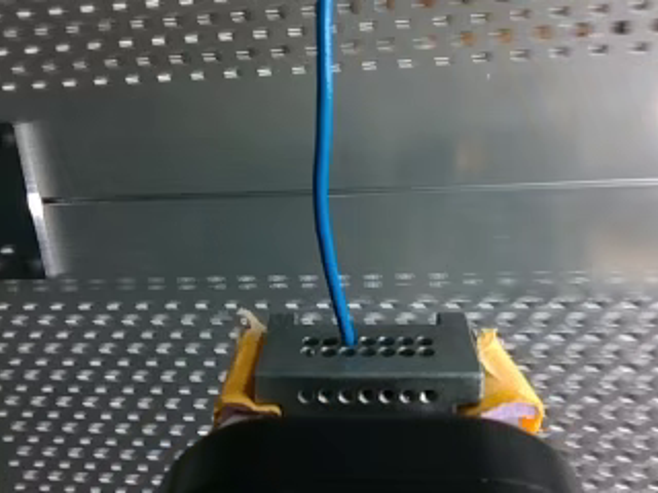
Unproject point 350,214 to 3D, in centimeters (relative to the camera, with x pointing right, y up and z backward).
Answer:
(1.3, 1.9, -36.8)

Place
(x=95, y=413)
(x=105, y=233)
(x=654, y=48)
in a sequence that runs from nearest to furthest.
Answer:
(x=654, y=48), (x=105, y=233), (x=95, y=413)

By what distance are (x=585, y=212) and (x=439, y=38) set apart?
0.413 ft

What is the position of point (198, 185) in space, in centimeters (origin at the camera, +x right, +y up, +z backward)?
(-7.9, 3.7, -38.0)

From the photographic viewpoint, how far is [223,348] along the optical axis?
407mm

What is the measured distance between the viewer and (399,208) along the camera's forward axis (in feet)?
1.185

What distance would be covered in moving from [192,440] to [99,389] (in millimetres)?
73

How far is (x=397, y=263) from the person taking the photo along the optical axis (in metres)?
0.370

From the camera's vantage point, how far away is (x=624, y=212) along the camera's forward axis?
13.36 inches

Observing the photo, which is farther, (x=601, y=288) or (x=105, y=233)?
(x=105, y=233)

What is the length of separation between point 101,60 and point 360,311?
0.212 meters

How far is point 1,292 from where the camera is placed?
1.390 ft

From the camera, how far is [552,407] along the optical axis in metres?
0.374

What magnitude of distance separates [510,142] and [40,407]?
0.362 meters

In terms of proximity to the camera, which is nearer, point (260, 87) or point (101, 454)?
point (260, 87)

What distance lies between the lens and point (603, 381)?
14.34 inches

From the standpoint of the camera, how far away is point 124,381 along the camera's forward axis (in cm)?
42.4

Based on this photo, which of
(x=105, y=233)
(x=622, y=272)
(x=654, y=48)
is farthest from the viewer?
(x=105, y=233)

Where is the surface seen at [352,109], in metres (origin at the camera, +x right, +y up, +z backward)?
(0.013, 0.077, -0.353)

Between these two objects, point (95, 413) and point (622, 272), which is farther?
point (95, 413)

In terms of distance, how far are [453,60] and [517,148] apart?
6.0 centimetres

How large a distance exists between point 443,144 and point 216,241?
150mm

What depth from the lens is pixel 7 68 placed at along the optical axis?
0.383m
